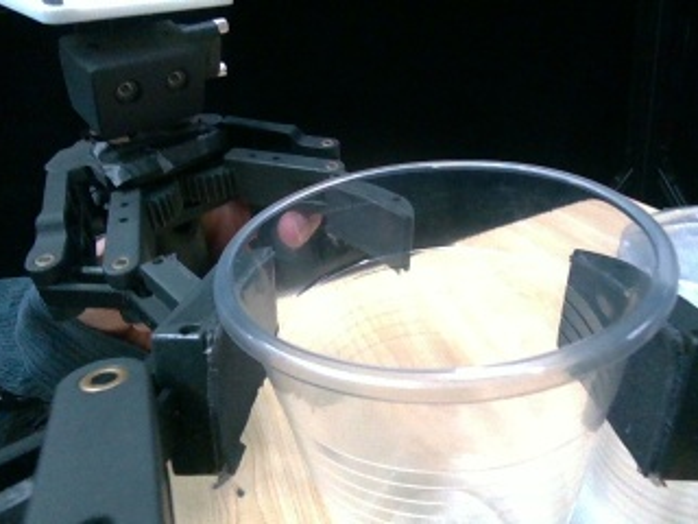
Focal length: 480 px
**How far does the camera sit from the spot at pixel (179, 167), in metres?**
0.182 metres or so.

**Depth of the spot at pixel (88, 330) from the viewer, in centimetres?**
23.0 centimetres or so.

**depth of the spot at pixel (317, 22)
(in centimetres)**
The depth is 91.2 centimetres.

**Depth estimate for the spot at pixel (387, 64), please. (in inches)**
The camera is 38.7 inches from the spot at pixel (387, 64).

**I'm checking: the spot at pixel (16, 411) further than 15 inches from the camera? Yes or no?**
no

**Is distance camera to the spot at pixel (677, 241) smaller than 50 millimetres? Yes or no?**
no

